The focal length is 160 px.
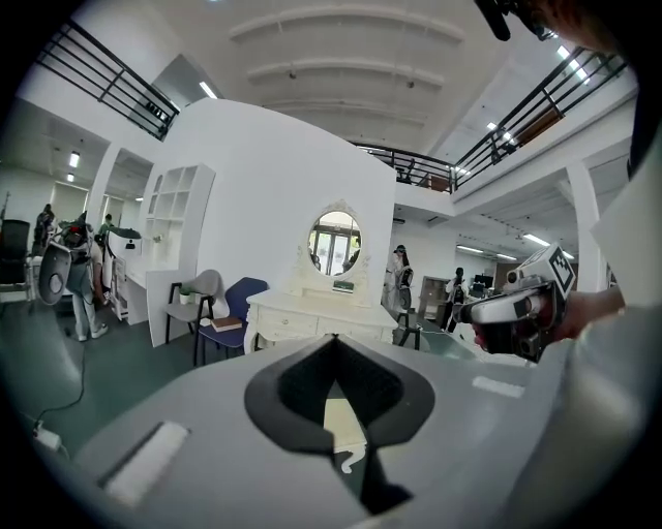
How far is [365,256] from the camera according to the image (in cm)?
127.6

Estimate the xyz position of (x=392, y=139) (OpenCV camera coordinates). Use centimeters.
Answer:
(202.3, -425.9, 439.6)

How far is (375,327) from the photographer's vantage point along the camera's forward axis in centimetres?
86.5

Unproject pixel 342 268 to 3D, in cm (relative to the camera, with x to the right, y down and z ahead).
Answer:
(7.5, 4.6, 130.1)

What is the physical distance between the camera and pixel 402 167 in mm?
2899

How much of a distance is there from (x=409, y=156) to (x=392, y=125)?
2.47 meters

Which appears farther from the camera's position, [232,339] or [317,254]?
[317,254]

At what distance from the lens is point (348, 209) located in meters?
1.27

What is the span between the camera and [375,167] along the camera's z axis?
1.31 metres

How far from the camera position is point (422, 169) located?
2.87 m

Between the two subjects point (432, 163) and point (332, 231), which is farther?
point (432, 163)

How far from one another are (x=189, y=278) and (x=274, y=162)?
147.8 cm

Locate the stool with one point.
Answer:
(340, 419)

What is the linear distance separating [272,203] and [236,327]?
3.651 feet

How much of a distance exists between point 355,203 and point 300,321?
1.04 metres

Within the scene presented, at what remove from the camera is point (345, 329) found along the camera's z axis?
88.1cm

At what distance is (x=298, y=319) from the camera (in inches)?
35.44

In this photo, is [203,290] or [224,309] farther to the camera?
[224,309]
